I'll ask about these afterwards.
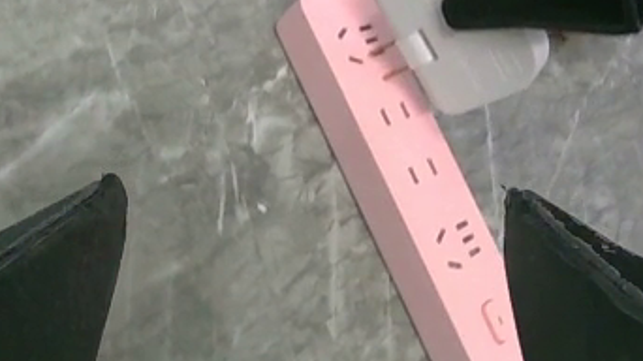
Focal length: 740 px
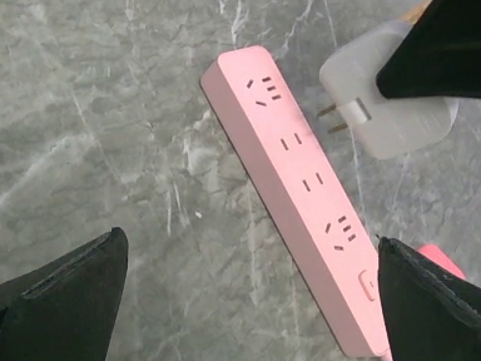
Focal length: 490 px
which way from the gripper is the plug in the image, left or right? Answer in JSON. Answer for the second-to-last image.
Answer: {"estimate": "right"}
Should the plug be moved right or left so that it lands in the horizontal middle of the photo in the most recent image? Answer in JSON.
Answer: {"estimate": "left"}
